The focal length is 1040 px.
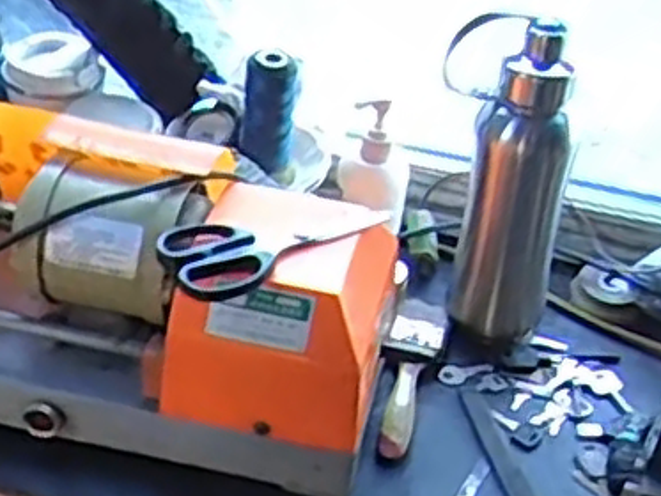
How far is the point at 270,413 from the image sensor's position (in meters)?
0.677

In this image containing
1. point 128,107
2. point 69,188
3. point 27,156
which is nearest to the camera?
point 69,188

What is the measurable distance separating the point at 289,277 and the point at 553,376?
0.816 ft

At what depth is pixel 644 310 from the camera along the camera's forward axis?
80.8 cm

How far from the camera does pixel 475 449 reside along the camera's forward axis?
2.433ft

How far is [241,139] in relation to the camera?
835 mm

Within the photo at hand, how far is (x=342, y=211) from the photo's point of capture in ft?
2.277

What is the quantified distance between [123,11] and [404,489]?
449mm

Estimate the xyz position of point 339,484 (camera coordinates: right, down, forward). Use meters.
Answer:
(0.006, 0.161, 0.704)

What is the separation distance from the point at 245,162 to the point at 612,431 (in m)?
0.352

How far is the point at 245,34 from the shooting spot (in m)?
0.876

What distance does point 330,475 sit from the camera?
701mm

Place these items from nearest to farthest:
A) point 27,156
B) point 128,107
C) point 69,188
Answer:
point 69,188
point 27,156
point 128,107

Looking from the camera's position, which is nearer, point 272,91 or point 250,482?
point 250,482

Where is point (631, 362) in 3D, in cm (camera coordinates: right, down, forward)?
(23.5, 8.9, 79.8)

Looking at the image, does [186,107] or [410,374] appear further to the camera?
[186,107]

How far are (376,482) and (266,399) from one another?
0.359 ft

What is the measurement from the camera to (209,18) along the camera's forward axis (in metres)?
0.868

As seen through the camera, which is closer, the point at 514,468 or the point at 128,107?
the point at 514,468

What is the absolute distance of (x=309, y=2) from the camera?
0.847 m

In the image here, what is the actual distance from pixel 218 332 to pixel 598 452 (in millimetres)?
290

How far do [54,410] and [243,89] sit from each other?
298mm

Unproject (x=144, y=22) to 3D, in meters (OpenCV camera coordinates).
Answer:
(-0.154, -0.187, 0.873)
